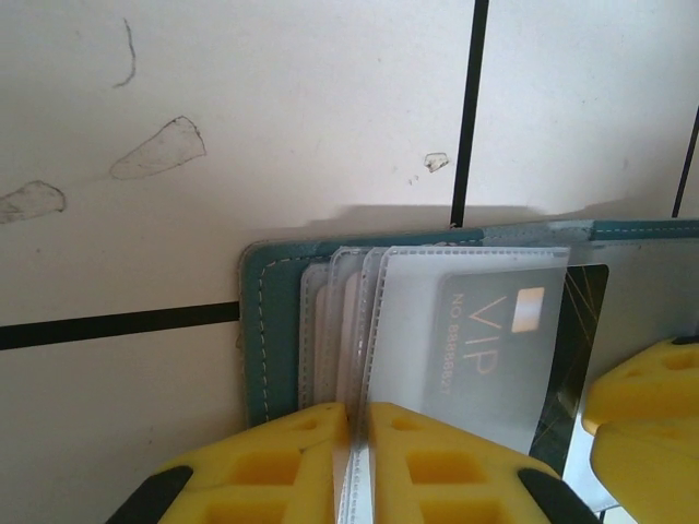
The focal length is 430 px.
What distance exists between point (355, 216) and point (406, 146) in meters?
0.019

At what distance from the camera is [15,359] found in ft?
0.224

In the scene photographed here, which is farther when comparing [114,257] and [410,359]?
[410,359]

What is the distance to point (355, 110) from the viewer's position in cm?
8.5

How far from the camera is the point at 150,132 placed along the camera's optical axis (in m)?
0.069

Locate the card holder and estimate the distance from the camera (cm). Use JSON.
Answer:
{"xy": [259, 350], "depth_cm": 8.3}

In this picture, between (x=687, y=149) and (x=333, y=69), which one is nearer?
(x=333, y=69)

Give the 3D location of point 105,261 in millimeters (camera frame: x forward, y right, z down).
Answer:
(71, -40, -1)

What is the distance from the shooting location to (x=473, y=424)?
0.107 metres

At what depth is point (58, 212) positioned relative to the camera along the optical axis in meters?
0.066

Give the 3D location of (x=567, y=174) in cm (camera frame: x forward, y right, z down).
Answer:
(11.8, 6.1, -2.5)

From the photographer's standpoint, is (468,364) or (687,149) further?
(687,149)

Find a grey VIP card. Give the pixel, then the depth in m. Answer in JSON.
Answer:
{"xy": [492, 350], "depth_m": 0.103}

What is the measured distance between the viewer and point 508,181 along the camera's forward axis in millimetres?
109

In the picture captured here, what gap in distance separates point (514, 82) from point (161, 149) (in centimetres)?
8.1

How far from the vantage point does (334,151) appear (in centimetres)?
8.5

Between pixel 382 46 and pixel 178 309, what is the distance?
6.4 cm

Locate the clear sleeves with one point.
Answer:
(360,317)

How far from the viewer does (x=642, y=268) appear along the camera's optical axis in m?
0.125

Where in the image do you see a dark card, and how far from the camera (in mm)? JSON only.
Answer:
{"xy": [584, 360], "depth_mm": 119}

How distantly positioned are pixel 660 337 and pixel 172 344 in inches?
5.76
